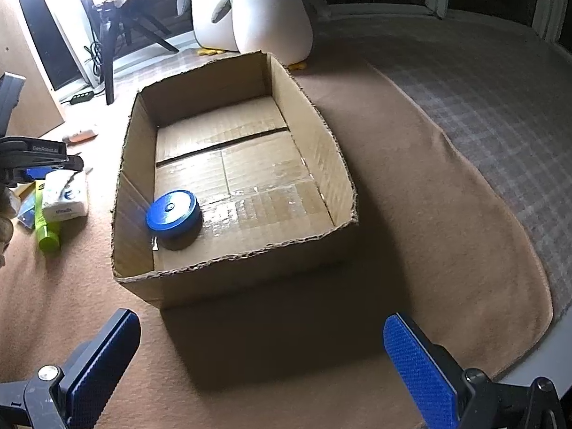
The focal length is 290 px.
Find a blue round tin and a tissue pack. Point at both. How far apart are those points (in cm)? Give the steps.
Blue round tin: pixel (173, 215), depth: about 24.4 cm
Tissue pack: pixel (67, 199), depth: about 27.1 cm
Offset across the image: about 14.2 cm
Depth offset = 27.1 - 24.4 = 2.7 cm
Distance = sqrt(offset across the image^2 + depth offset^2) = sqrt(14.2^2 + 2.7^2) = 14.5 cm
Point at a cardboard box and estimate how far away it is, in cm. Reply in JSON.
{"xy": [325, 166], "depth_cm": 23.2}
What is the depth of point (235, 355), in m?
0.20
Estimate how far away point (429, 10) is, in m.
0.54
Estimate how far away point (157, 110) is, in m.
0.33
